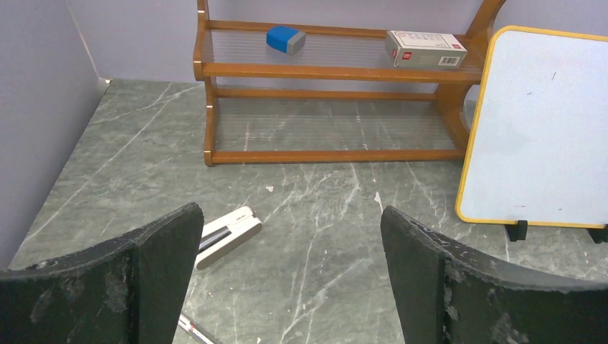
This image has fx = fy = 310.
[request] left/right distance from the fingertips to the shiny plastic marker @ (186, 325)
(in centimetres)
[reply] 13.1cm left
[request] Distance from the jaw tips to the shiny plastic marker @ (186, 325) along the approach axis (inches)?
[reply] 0.3in
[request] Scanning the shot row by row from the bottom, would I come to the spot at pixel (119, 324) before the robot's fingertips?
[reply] yes
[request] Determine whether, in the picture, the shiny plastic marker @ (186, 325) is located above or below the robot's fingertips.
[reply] below
